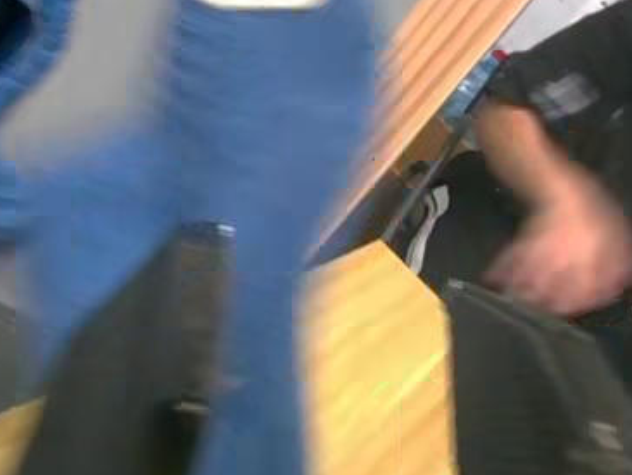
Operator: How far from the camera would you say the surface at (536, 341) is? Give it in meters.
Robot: 0.086
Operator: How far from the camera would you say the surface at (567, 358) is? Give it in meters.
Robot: 0.083
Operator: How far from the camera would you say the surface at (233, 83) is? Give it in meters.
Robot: 0.119
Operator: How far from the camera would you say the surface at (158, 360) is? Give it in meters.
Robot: 0.067
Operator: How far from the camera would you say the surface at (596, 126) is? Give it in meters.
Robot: 0.922
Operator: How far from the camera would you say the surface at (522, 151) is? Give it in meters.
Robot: 0.935
